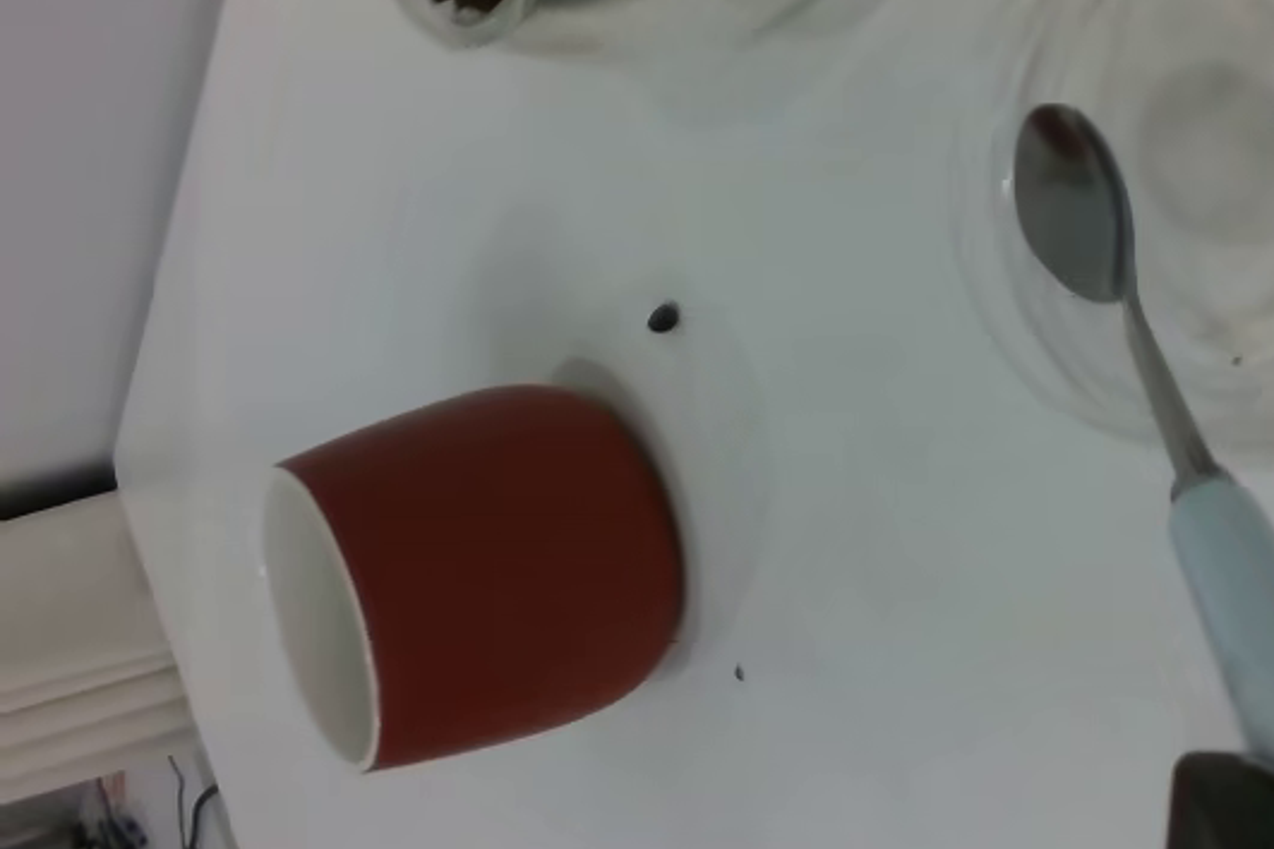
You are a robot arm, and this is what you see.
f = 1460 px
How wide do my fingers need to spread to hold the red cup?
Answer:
roughly 11.1 cm
